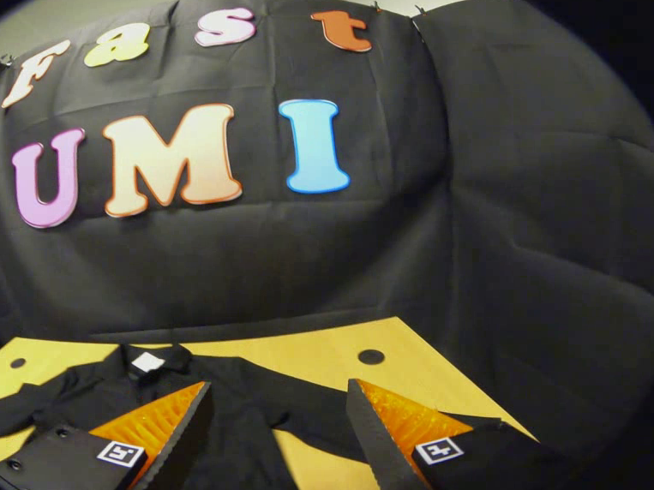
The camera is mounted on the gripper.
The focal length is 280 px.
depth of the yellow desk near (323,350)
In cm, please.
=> ~51.8 centimetres
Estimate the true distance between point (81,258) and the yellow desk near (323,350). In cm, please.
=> ~66.7 centimetres
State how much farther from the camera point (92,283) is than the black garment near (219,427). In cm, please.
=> ~27.0 centimetres
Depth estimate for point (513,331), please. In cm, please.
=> ~66.4 centimetres
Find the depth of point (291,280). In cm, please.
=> ~74.2 centimetres
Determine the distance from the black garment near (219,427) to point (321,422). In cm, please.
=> ~14.3 centimetres
